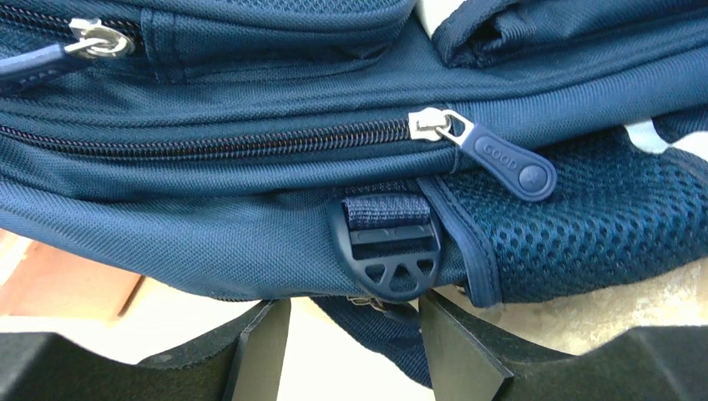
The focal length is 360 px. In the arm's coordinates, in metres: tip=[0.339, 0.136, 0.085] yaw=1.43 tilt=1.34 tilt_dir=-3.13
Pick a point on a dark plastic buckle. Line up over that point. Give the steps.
Dark plastic buckle: at (391, 251)
Going straight down, the gripper lands at: (354, 294)
Error right in the image ~ 0.031 m
Error up in the image ~ 0.000 m
Image right, in the arm's axes = (cos(yaw), sin(yaw)) = (cos(1.43), sin(1.43)) = (0.140, 0.990)
Image up, in the arm's axes = (-sin(yaw), cos(yaw)) = (-0.990, 0.140)
Move = error right * image right + error up * image up = 0.031 * (0.140, 0.990) + 0.000 * (-0.990, 0.140) = (0.004, 0.031) m
Goal = tip + move = (0.339, 0.136) + (0.004, 0.031) = (0.343, 0.167) m
Distance to move = sqrt(0.004**2 + 0.031**2) = 0.031 m
Lined up before the move (within 0.02 m)? 0.031 >= 0.02, so no
